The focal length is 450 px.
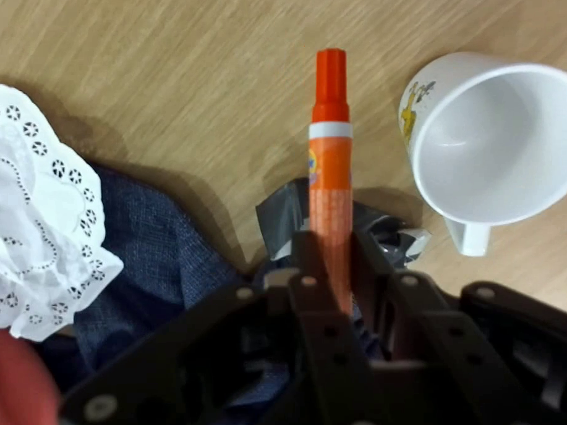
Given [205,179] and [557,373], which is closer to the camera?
[557,373]

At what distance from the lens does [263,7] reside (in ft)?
0.981

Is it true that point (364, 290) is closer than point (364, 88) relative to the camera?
Yes

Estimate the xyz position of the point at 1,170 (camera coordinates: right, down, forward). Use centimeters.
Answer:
(-22.5, -3.3, 34.6)

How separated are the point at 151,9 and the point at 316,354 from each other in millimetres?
281

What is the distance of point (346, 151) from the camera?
167 mm

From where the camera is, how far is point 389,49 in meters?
0.314

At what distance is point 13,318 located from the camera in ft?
1.239

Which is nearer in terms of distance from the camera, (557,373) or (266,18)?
(557,373)

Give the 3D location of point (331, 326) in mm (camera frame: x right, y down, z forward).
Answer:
(10, 25, 101)

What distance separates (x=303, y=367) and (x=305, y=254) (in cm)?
5.9

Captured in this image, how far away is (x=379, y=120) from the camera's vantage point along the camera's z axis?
0.338 meters

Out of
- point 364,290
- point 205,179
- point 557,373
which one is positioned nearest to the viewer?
point 557,373

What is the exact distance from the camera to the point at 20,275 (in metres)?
0.372

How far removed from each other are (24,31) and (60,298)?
21.3 centimetres

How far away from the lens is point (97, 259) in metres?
0.360

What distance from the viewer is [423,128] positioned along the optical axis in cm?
25.0

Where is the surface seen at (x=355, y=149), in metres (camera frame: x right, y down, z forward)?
(0.054, -0.048, 0.349)

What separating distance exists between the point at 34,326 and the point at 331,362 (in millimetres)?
365

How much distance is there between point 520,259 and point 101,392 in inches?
15.53

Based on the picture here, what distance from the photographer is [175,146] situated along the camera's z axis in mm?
345

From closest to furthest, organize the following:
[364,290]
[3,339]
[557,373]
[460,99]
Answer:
[557,373] → [364,290] → [460,99] → [3,339]

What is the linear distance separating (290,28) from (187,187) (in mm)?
144
